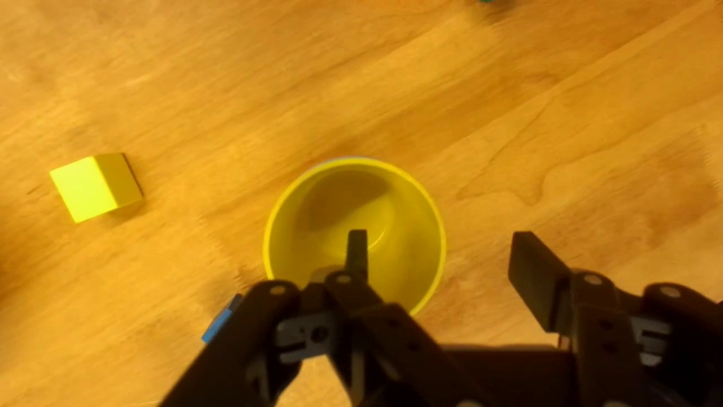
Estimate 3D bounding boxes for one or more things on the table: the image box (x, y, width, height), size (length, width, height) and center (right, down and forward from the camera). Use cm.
1. yellow cube: [50, 153, 92, 70]; [3.5, 3.4, 2.9]; [-16.6, -1.2, 26.7] cm

